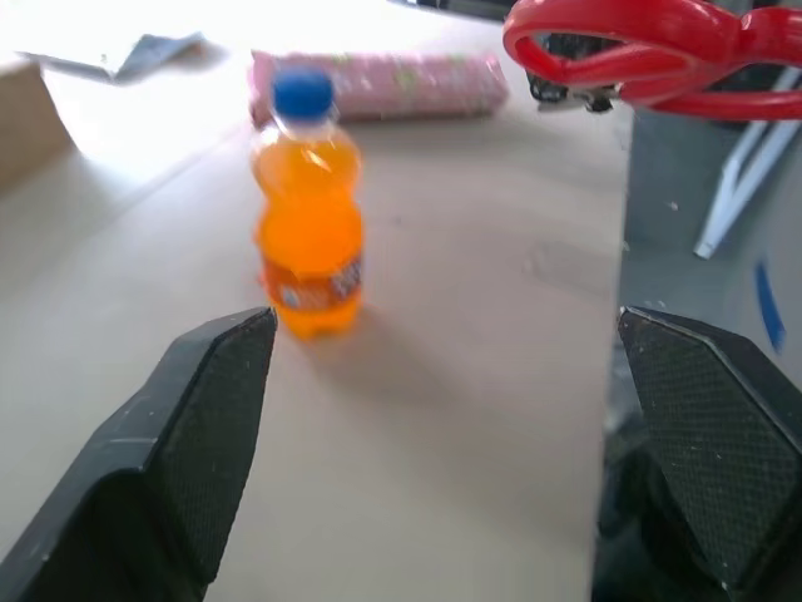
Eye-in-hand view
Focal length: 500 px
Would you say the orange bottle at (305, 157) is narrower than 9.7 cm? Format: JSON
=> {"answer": true}
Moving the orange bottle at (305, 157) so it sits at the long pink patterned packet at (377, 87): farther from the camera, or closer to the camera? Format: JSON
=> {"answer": "farther"}
